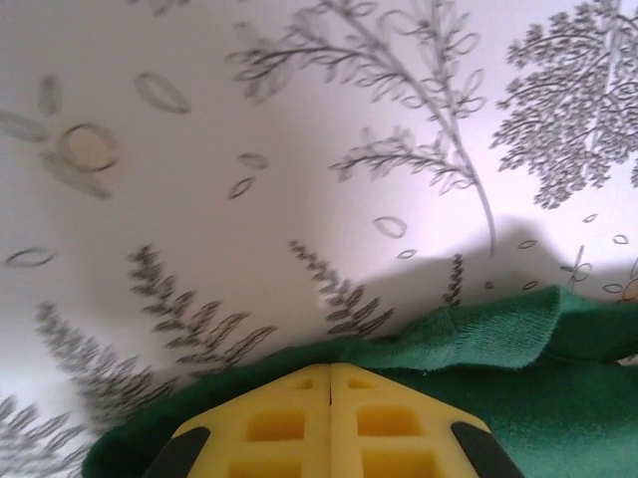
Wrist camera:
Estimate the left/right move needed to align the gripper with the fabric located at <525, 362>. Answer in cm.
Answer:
From here, 4.8 centimetres to the right.
